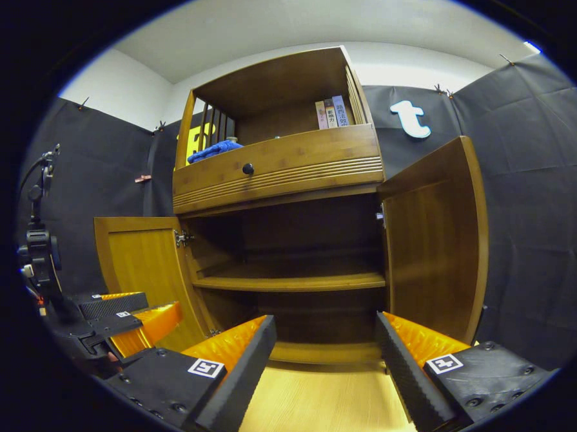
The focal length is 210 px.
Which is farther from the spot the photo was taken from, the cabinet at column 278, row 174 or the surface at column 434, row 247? The more distant is the cabinet at column 278, row 174.
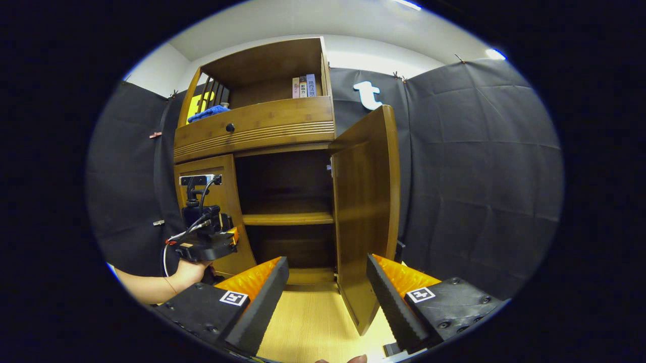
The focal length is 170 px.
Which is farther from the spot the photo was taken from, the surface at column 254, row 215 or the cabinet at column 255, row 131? The more distant is the surface at column 254, row 215.
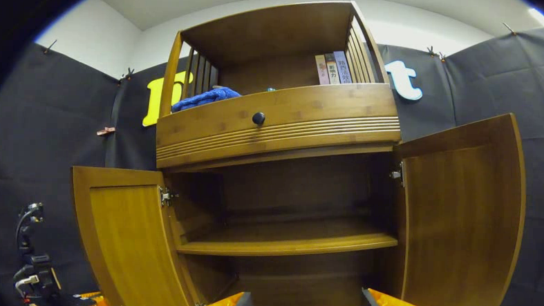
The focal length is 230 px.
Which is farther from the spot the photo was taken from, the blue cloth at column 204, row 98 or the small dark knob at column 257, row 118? The more distant is the blue cloth.
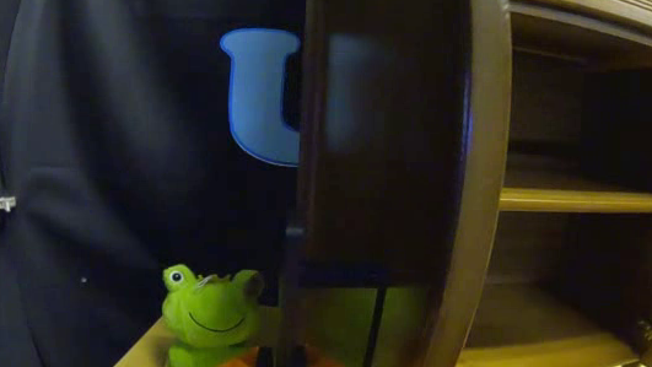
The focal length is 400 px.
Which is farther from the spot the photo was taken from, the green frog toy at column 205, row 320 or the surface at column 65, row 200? The more distant is the surface at column 65, row 200.
